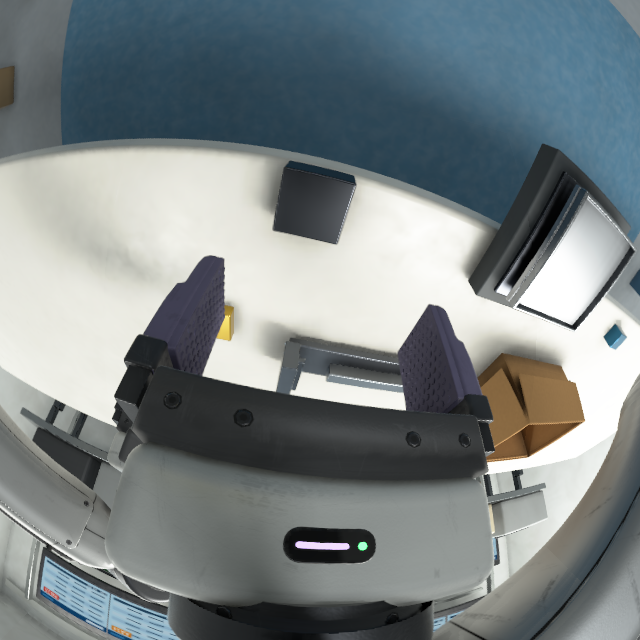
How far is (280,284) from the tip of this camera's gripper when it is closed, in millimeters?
189

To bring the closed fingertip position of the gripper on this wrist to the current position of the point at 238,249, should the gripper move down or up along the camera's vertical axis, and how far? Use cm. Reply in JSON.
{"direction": "up", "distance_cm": 7.1}

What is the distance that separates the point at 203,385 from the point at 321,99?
101.3 centimetres

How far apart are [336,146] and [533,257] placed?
86.4cm

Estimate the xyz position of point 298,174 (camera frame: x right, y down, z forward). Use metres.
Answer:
(-0.017, -0.114, 0.196)

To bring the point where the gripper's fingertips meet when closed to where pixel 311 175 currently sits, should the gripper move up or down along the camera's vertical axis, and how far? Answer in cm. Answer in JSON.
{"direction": "up", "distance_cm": 10.9}

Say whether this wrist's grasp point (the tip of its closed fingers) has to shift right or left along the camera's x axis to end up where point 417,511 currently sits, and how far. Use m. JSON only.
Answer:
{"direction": "right", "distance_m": 0.021}

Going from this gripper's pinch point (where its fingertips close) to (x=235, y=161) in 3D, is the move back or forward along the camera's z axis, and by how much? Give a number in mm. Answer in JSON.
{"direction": "forward", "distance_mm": 82}

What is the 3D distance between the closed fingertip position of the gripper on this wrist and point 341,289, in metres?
0.184

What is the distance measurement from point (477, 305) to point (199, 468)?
0.353 metres

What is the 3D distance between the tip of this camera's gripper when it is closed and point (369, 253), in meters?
0.167

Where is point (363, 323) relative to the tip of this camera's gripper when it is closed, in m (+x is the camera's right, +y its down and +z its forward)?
(0.054, 0.009, 0.216)

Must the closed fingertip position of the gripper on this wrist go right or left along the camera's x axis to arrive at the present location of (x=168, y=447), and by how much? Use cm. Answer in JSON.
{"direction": "left", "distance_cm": 3.5}

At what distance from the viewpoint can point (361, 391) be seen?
46.0 cm

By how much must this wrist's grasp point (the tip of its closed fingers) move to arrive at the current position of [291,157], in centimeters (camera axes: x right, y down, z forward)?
(-2.7, -14.4, 9.0)

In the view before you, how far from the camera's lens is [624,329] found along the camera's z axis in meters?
0.321

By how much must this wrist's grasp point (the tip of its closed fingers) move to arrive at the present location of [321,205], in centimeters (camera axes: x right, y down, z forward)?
(0.0, -8.9, 8.3)

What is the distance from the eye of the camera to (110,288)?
323 millimetres

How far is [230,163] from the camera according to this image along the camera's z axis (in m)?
0.215

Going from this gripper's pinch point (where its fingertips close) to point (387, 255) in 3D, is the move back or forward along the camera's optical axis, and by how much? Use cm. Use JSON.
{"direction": "forward", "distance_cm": 14.5}
